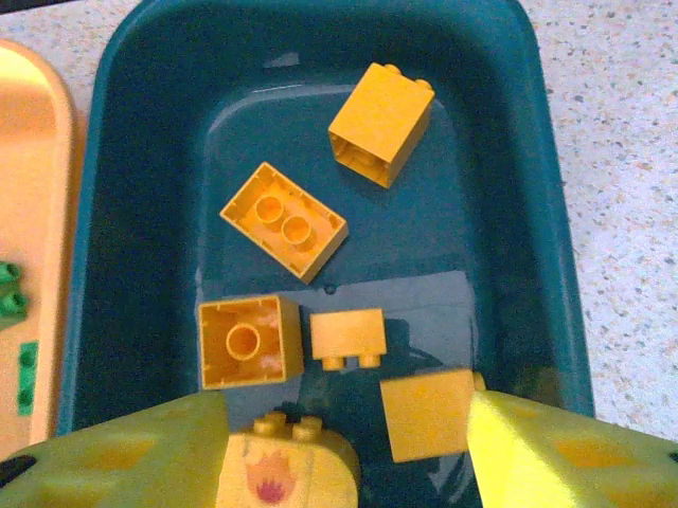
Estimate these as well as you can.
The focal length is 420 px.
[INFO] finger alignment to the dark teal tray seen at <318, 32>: left 0.5 in; up 3.2 in
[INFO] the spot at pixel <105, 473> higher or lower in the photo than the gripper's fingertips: lower
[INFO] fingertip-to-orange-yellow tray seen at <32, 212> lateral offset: left 6.5 in
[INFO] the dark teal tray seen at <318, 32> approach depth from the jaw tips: 5.5 in
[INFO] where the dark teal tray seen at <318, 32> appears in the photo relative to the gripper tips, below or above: above
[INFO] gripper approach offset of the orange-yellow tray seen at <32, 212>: 5.4 in
